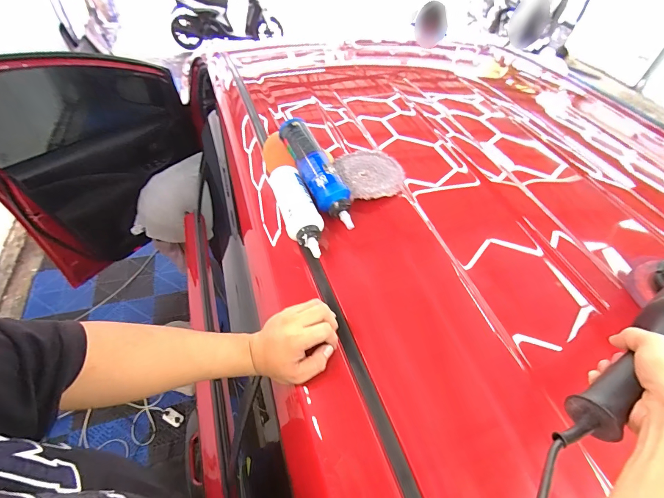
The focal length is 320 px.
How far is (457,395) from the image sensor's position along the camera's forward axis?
43.2cm

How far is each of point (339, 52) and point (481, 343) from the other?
5.689 ft

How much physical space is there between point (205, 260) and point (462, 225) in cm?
187.0

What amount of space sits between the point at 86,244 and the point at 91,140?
23.65 inches

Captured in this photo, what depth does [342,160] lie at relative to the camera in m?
0.683

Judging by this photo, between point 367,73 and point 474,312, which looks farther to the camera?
point 367,73

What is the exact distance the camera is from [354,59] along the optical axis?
72.38 inches

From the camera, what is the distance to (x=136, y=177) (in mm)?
1837

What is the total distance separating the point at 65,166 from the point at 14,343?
5.881 ft

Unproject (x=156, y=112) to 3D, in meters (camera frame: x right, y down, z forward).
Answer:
(-1.224, -0.951, 2.262)

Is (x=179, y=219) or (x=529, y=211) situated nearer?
(x=179, y=219)

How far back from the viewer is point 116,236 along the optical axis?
2.016 m

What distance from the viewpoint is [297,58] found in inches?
64.03

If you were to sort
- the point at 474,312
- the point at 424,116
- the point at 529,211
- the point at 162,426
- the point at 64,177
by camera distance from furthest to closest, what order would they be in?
1. the point at 424,116
2. the point at 529,211
3. the point at 162,426
4. the point at 64,177
5. the point at 474,312

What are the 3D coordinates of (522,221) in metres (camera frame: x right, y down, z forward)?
(1.287, -0.185, 2.189)

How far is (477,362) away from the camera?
0.470 m

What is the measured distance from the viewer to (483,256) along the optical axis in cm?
231.0

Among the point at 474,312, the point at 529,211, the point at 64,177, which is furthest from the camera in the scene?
the point at 529,211

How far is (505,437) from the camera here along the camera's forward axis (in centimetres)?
38.9

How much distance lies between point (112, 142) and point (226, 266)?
1.001 m

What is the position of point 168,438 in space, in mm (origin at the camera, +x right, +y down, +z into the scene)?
(-953, 1104, 1886)

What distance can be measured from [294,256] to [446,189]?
1.265 m
